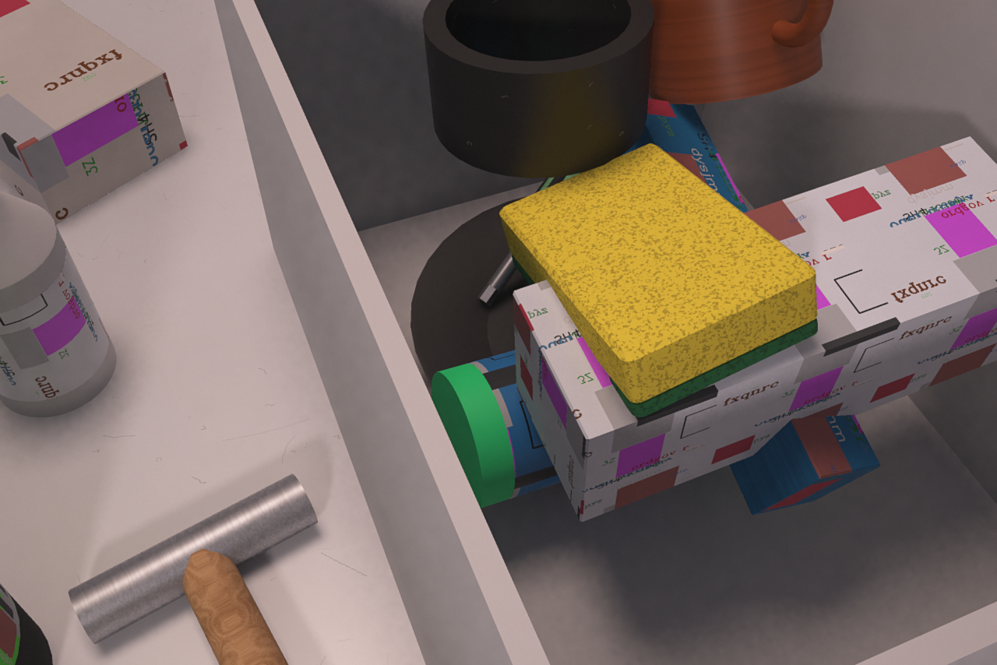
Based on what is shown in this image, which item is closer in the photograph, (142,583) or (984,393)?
(142,583)

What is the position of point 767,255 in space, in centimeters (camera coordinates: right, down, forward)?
(9.2, -2.7, 33.3)

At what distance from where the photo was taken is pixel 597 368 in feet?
1.125

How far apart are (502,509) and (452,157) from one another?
222mm

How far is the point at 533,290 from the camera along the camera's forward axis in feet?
1.192

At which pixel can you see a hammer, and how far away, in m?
(203,576), 0.433 m

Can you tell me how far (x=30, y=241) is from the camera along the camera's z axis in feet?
1.476

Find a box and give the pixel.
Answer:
(864, 353)

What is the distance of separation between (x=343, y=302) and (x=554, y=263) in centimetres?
8.4

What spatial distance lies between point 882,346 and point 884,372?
0.083 ft

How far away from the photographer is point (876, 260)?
36.5 cm

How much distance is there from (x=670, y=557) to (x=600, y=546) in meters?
0.034

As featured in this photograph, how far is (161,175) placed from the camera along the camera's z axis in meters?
0.636

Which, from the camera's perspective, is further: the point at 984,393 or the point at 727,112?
the point at 727,112

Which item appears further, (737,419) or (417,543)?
(737,419)

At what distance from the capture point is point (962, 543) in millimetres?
473

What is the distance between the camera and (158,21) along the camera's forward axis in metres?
0.745

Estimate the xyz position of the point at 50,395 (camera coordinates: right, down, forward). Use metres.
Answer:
(-0.232, 0.032, 0.503)

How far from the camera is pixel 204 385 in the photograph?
0.530 m
